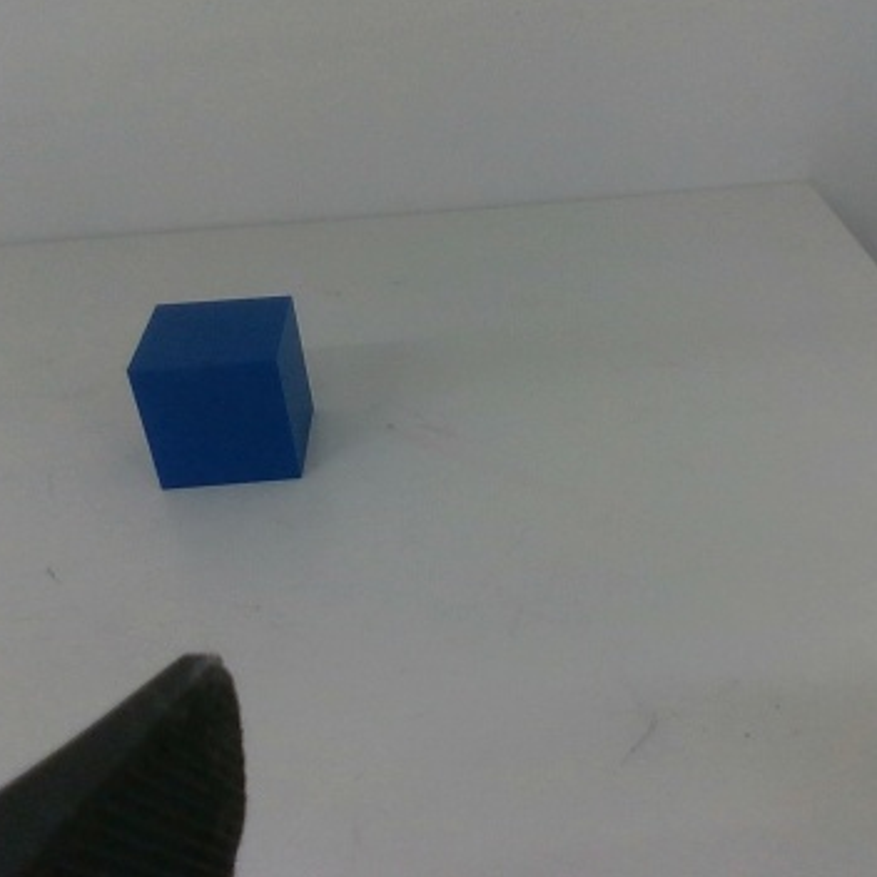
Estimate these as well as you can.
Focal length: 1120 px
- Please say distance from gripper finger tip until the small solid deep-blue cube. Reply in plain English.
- The small solid deep-blue cube is located 293 mm from the end effector's fingertips.
